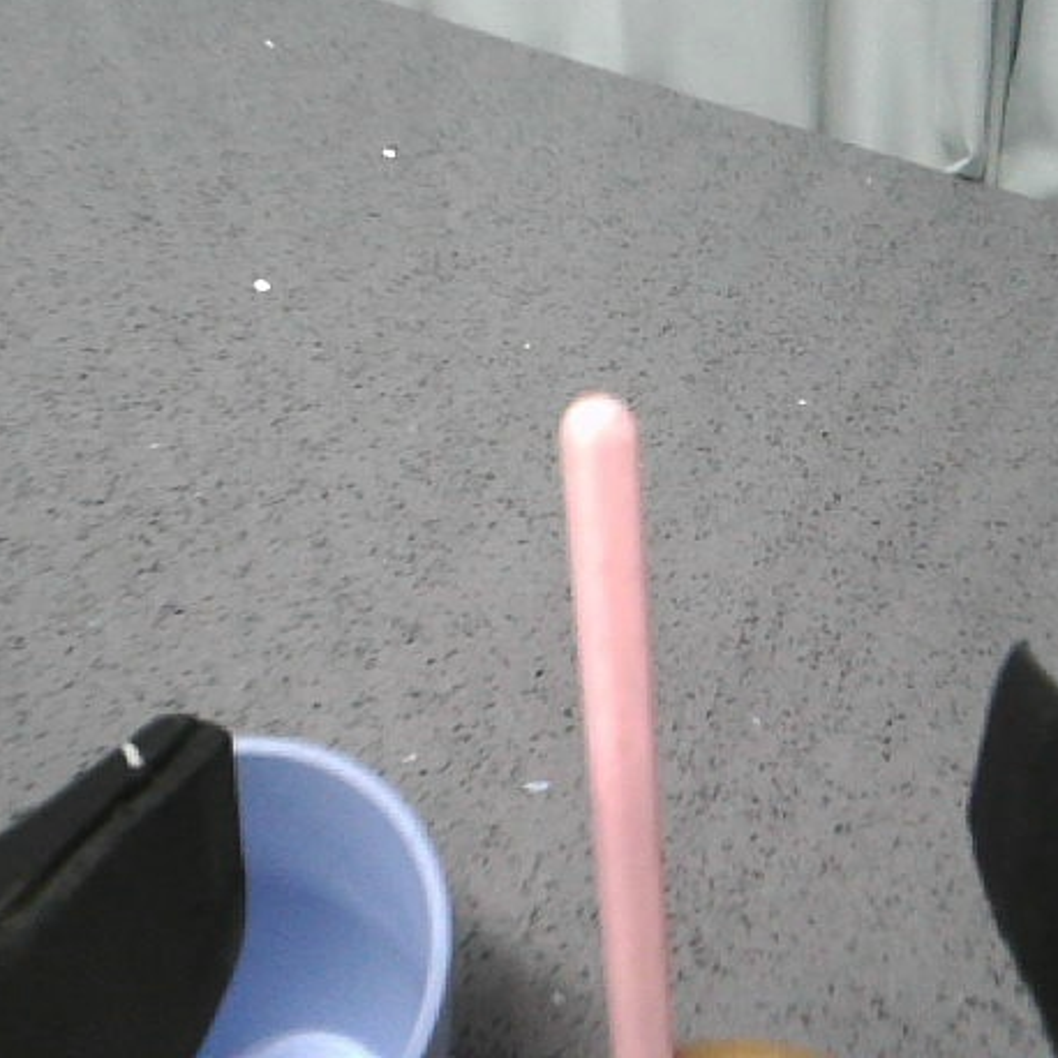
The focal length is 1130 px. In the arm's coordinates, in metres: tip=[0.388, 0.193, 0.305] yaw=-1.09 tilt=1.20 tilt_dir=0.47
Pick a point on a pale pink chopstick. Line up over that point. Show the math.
Pale pink chopstick: pixel (597, 433)
Spot straight below the gripper: (601, 961)
Error right in the picture ≈ 0.000 m
Error up in the picture ≈ 0.027 m
Picture right, in the arm's axes = (cos(yaw), sin(yaw)) = (cos(-1.09), sin(-1.09)) = (0.462, -0.887)
Picture up, in the arm's axes = (-sin(yaw), cos(yaw)) = (0.887, 0.462)
Move = error right * picture right + error up * picture up = 0.000 * (0.462, -0.887) + 0.027 * (0.887, 0.462) = (0.024, 0.012) m
Target = tip + move = (0.388, 0.193) + (0.024, 0.012) = (0.412, 0.205) m
Distance to move = sqrt(0.024^2 + 0.012^2) = 0.027 m
Lined up already (within 0.02 m)? 0.027 >= 0.02, so no
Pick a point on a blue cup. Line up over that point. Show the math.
Blue cup: pixel (345, 952)
Spot straight below the gripper: (601, 961)
Error right in the picture ≈ -0.051 m
Error up in the picture ≈ 0.049 m
Picture right, in the arm's axes = (cos(yaw), sin(yaw)) = (cos(-1.09), sin(-1.09)) = (0.462, -0.887)
Picture up, in the arm's axes = (-sin(yaw), cos(yaw)) = (0.887, 0.462)
Move = error right * picture right + error up * picture up = -0.051 * (0.462, -0.887) + 0.049 * (0.887, 0.462) = (0.020, 0.068) m
Target = tip + move = (0.388, 0.193) + (0.020, 0.068) = (0.408, 0.261) m
Distance to move = sqrt(0.020^2 + 0.068^2) = 0.071 m
Lined up already (within 0.02 m)? 0.071 >= 0.02, so no
